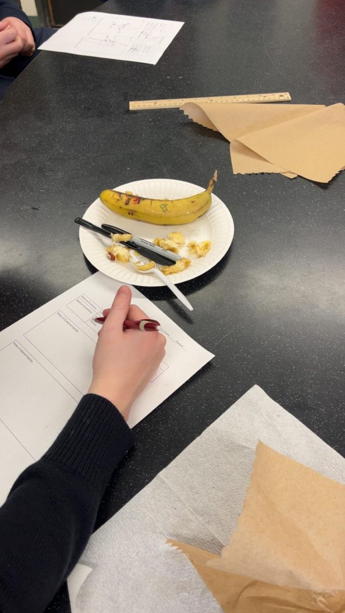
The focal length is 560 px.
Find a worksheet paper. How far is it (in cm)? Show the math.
Location: (114, 37)
Edge pixels: (39, 47), (176, 34)
Apparent span = sqrt((176 - 39)^2 + (47 - 34)^2) = 138 px
Physical span ≈ 29.9 cm
Depth = focal length * physical span / apparent span = 560 * 29.9 / 138 = 121.3 cm
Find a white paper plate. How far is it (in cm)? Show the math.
Location: (193, 230)
Edge pixels: (79, 239), (232, 226)
Apparent span = sqrt((232 - 79)^2 + (239 - 226)^2) = 154 px
Physical span ≈ 22.4 cm
Depth = focal length * physical span / apparent span = 560 * 22.4 / 154 = 81.5 cm
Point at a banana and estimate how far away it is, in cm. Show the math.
Location: (159, 206)
Edge pixels: (107, 206), (210, 206)
Apparent span = 210 - 107 = 103 px
Physical span ≈ 15.0 cm
Depth = focal length * physical span / apparent span = 560 * 15.0 / 103 = 81.6 cm
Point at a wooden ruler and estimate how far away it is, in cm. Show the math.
Location: (208, 98)
Edge pixels: (130, 104), (290, 96)
Apparent span = sqrt((290 - 130)^2 + (104 - 96)^2) = 160 px
Physical span ≈ 30.0 cm
Depth = focal length * physical span / apparent span = 560 * 30.0 / 160 = 105.0 cm
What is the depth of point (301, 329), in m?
0.696
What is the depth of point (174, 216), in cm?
80.5
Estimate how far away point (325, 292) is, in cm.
73.2
